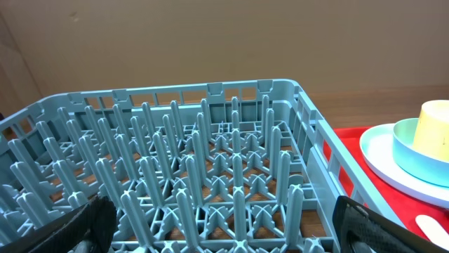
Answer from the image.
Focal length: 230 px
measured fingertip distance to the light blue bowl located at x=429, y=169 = 0.33 m
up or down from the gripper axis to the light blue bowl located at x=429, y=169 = Down
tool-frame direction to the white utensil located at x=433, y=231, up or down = Down
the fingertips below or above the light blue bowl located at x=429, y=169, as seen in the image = Below
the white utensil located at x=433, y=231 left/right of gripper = Right
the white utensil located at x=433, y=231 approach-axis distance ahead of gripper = 0.10 m
